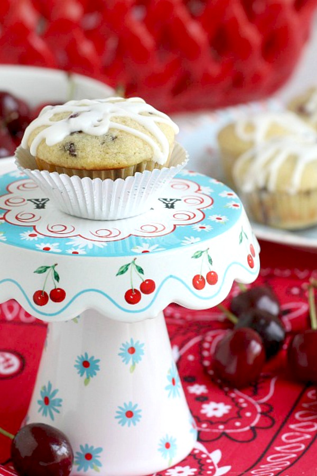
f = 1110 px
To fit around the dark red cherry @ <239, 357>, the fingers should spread 24 millimetres.
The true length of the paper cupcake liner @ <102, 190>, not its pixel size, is 61 millimetres.
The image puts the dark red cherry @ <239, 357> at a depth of 515 millimetres.
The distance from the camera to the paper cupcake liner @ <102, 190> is 429 millimetres.
